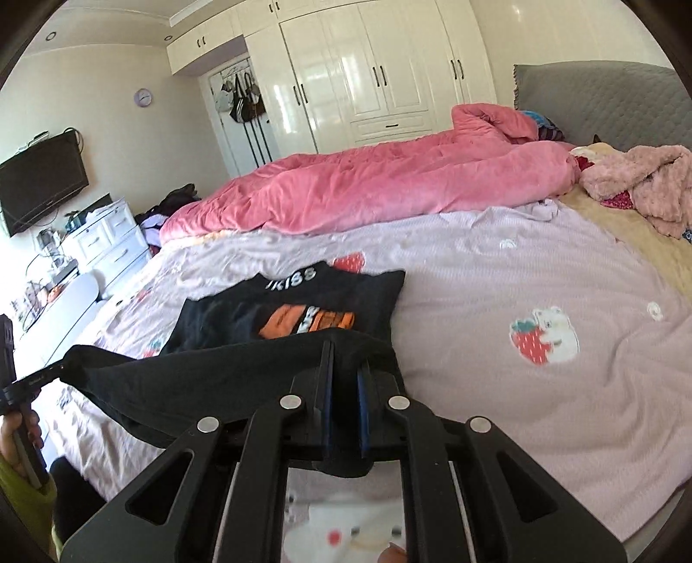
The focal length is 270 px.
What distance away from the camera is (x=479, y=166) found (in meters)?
0.493

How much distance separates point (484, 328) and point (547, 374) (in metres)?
0.098

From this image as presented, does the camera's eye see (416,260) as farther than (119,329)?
No

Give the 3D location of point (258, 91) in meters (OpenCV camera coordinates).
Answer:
(-1.051, -2.381, 2.507)

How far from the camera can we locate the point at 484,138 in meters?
0.692

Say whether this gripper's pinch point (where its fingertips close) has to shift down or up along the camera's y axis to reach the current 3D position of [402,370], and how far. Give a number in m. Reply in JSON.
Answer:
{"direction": "down", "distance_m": 0.054}

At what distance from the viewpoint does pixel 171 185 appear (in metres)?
2.236

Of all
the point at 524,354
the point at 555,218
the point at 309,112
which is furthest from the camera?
the point at 309,112

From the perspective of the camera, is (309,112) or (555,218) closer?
(555,218)

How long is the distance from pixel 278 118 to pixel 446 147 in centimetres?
226.2

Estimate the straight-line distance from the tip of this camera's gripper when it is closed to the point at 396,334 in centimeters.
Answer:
19.3

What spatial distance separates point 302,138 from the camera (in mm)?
2421

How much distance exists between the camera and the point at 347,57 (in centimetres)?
186.5

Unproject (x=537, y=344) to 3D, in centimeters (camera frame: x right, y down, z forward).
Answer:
(21.9, 6.7, 23.6)

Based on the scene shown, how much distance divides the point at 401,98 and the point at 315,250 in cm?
241.0

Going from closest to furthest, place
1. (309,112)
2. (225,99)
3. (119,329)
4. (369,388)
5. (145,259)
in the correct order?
(369,388) → (119,329) → (145,259) → (309,112) → (225,99)

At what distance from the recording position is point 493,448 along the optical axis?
53mm

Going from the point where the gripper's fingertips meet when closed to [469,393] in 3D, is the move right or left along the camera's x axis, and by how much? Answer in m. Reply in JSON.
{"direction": "right", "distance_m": 0.119}

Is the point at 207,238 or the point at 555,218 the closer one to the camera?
the point at 555,218

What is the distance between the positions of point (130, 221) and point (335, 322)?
1.865 m

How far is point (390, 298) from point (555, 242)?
0.332 meters

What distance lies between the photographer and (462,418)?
19.9 cm

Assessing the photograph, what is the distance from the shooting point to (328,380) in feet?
0.291

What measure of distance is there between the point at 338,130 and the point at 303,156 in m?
1.097

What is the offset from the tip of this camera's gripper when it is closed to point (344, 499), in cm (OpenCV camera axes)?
(-0.1, 14.0, 3.7)

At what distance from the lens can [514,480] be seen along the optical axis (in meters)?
0.044

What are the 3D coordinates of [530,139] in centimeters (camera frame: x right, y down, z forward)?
(80.0, -62.0, 79.7)
